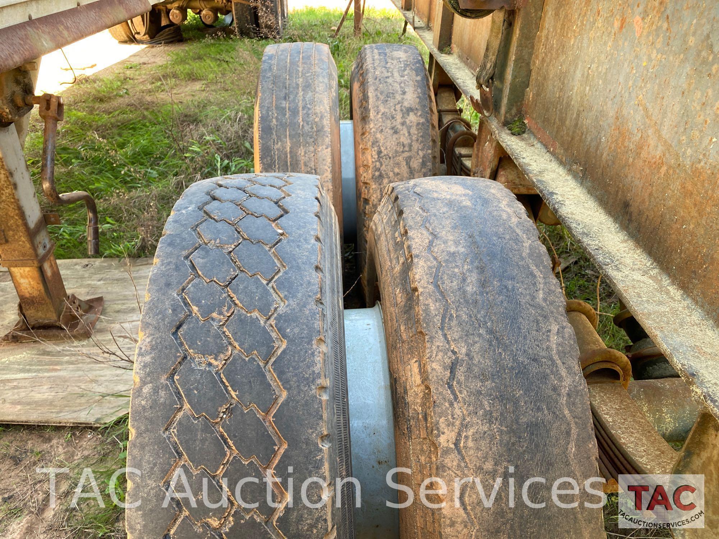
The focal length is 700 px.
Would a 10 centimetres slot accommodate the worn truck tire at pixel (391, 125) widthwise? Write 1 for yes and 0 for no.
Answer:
0
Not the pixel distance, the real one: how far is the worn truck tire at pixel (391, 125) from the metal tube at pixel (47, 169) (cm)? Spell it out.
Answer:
One hundred six centimetres.
